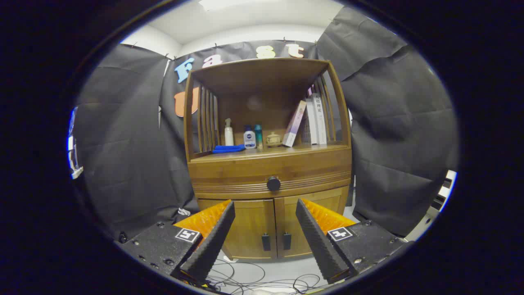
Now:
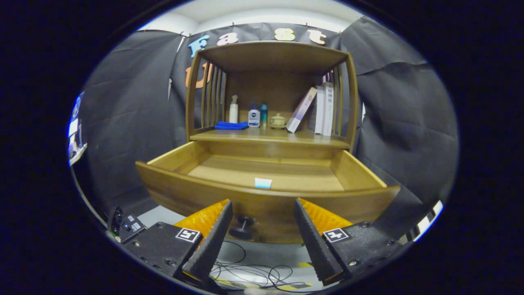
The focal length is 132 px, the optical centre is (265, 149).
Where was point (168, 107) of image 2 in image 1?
[160, 136]
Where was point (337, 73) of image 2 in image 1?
[321, 83]
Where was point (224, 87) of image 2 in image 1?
[217, 112]
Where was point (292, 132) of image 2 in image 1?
[290, 146]
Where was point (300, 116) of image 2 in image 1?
[295, 130]
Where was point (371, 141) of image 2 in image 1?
[364, 143]
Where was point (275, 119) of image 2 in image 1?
[270, 138]
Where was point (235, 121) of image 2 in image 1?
[231, 144]
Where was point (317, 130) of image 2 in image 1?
[312, 141]
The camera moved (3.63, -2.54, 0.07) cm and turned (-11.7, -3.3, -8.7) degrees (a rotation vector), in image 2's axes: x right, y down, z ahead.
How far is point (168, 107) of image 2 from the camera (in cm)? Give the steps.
In image 1: (160, 136)
Lens distortion: too large to triangulate
Depth ≈ 95.1 cm
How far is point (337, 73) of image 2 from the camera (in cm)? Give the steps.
In image 1: (321, 83)
Lens distortion: too large to triangulate
Depth ≈ 40.3 cm
